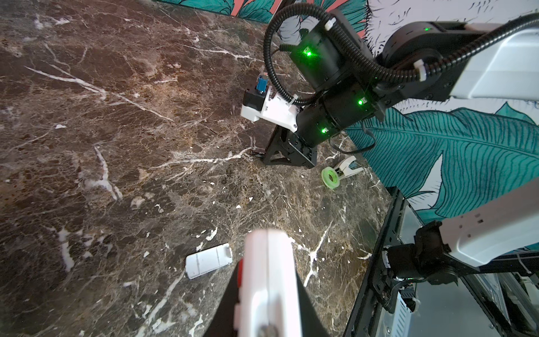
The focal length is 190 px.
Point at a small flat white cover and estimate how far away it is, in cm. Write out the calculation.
Location: (208, 260)
Opposite edges: (204, 250), (212, 270)
Apparent size = √((212 − 204)² + (270 − 250)²) = 22 px
Physical size ≈ 2.7 cm
Distance = focal length × physical size ÷ apparent size = 190 × 2.7 ÷ 22 = 23.3 cm
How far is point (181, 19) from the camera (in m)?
0.433
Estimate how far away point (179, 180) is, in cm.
27.5
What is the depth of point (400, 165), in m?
0.638
